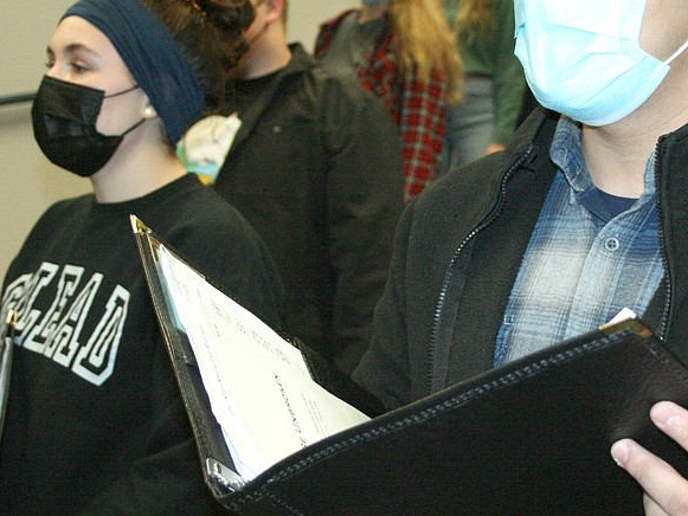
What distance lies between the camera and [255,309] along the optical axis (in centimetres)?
213

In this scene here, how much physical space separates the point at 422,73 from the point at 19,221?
2564mm

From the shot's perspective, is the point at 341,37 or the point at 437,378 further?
the point at 341,37

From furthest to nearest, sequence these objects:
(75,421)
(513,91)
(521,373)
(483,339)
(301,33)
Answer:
(301,33)
(513,91)
(75,421)
(483,339)
(521,373)

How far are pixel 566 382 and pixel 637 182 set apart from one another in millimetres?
585

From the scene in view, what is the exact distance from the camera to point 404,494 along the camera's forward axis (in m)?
1.06

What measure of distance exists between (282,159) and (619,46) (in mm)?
2058

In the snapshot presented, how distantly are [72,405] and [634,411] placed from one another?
1.37 metres

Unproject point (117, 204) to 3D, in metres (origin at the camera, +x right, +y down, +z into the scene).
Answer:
(-0.43, -0.10, 2.32)

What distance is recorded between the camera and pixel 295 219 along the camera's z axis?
11.3 feet

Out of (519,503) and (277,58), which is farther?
(277,58)

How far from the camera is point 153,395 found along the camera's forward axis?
2.14 m

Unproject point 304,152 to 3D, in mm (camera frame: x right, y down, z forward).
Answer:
(-111, -307, 3442)

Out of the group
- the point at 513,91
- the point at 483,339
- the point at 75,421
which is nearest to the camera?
the point at 483,339

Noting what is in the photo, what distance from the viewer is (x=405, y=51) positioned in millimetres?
4754

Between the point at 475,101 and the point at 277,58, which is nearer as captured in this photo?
the point at 277,58

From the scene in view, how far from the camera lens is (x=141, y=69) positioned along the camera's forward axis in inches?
94.5

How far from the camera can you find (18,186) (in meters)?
6.26

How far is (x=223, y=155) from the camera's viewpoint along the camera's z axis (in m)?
3.44

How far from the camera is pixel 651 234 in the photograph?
1.38 metres

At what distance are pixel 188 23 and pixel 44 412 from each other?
872 mm

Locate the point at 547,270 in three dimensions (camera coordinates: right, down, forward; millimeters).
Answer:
(249, 16, 1434)

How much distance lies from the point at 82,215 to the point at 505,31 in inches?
121
